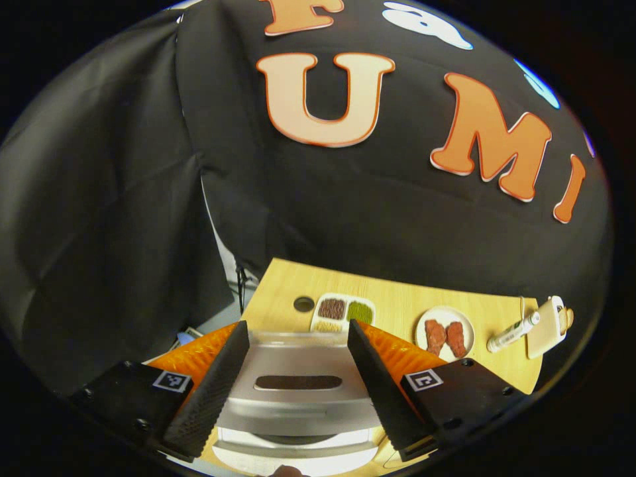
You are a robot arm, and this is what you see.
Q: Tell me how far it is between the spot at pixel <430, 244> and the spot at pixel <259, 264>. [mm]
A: 757
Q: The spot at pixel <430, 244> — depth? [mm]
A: 598
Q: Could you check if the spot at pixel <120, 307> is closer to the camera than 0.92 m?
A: Yep
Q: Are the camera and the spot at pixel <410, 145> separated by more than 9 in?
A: Yep
